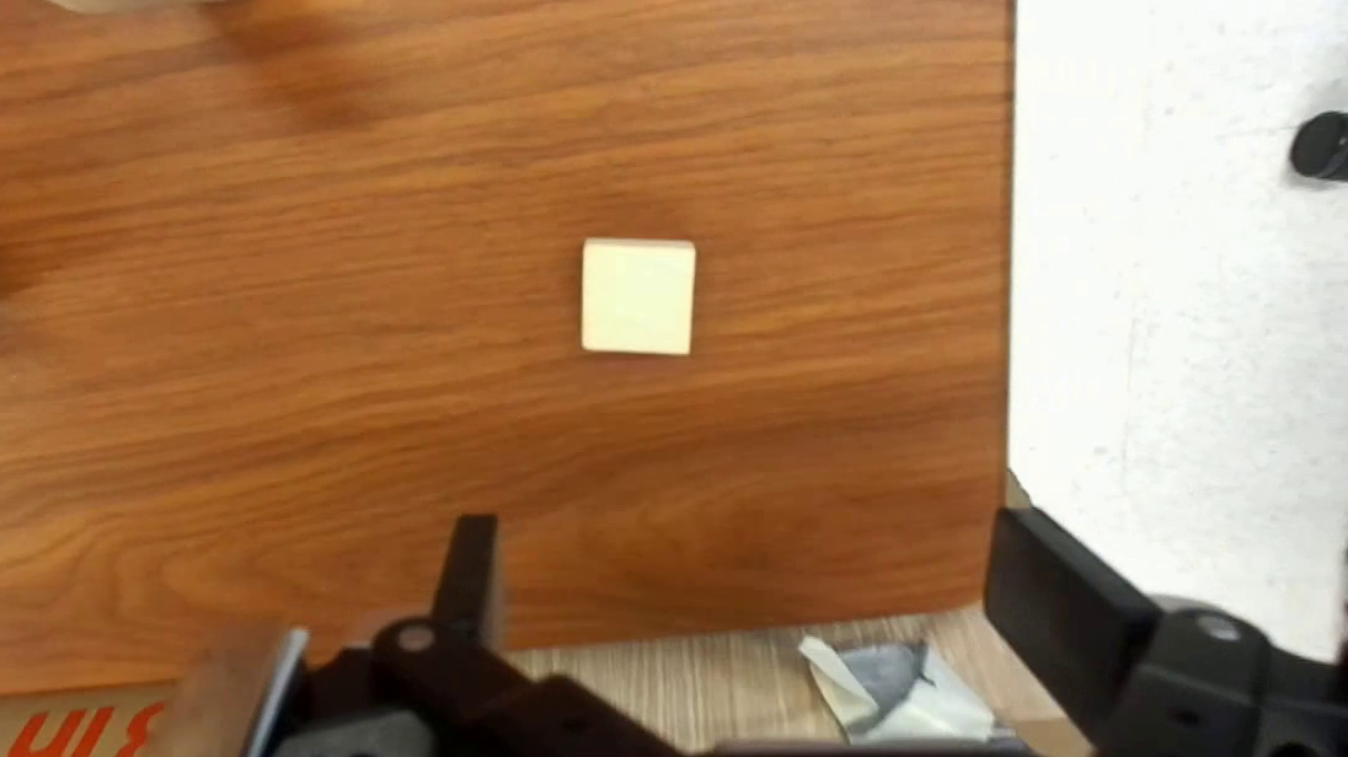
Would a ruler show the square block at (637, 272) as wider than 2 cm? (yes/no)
yes
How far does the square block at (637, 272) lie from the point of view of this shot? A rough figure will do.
roughly 26 cm
